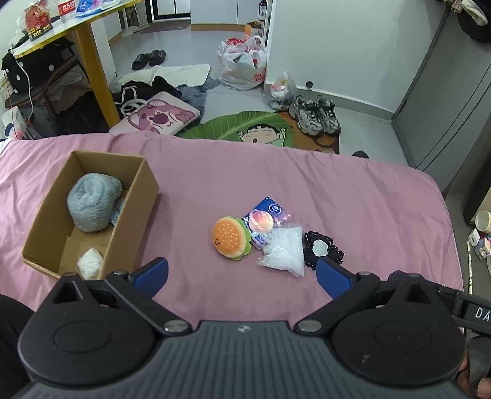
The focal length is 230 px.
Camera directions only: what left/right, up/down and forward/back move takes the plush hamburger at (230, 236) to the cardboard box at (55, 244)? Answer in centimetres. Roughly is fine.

left 29 centimetres, down 2 centimetres, back 4 centimetres

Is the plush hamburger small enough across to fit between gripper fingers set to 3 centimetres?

no

